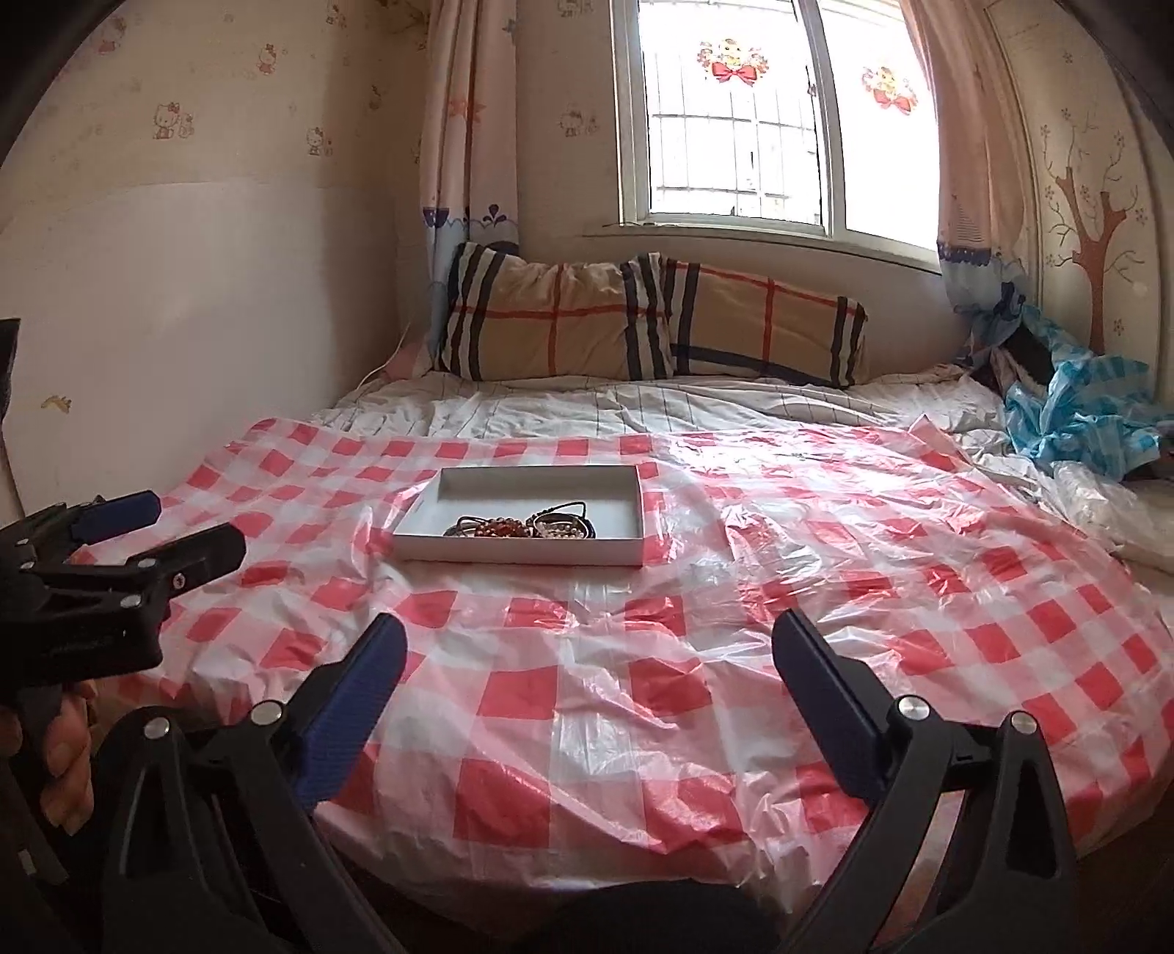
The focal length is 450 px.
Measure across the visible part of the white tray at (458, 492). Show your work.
True span ≈ 30.7 cm
Edge pixels: (404, 515), (642, 515)
Span in pixels = 642 - 404 = 238 px
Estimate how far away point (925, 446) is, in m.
0.675
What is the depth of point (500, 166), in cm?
106.5
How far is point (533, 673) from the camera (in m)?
0.336
